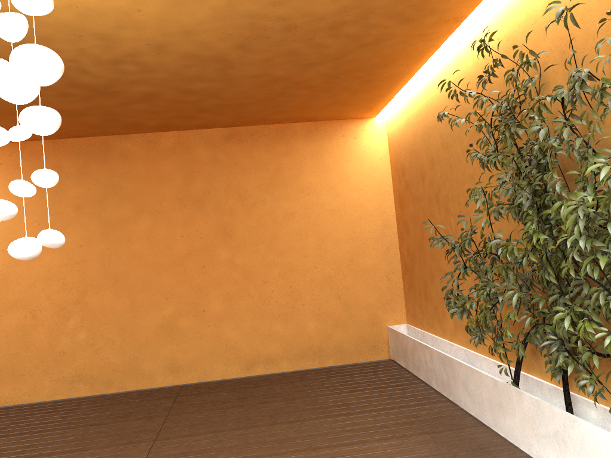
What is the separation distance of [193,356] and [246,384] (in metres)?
0.80

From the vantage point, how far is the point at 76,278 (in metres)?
6.14

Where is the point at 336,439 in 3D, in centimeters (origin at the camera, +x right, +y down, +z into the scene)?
(23, 155, 388)

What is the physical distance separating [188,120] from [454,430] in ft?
13.7

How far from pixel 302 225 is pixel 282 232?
0.26 m

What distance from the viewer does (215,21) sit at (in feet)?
11.6

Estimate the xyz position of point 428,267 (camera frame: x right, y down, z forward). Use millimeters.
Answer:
(1296, 405, 5567)

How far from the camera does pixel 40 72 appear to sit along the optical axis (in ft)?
5.45

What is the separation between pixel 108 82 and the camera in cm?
450

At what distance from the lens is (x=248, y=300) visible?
6.34 metres

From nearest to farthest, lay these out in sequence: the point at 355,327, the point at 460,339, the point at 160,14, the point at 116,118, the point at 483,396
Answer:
the point at 160,14
the point at 483,396
the point at 460,339
the point at 116,118
the point at 355,327

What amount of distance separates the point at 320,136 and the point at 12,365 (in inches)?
176

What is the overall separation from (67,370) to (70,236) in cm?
154

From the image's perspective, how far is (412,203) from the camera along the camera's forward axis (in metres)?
5.90

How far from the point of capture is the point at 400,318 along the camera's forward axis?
653 cm

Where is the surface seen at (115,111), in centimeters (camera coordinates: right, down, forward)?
(-191, -119, 533)

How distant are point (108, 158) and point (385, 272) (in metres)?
3.60

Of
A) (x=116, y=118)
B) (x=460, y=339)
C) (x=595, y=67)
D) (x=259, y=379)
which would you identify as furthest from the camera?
(x=259, y=379)

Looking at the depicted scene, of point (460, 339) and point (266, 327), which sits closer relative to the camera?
point (460, 339)

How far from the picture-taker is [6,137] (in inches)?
59.3

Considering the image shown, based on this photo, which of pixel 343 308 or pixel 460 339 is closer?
pixel 460 339

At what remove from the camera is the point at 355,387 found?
5265 mm

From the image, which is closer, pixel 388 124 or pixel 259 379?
pixel 259 379
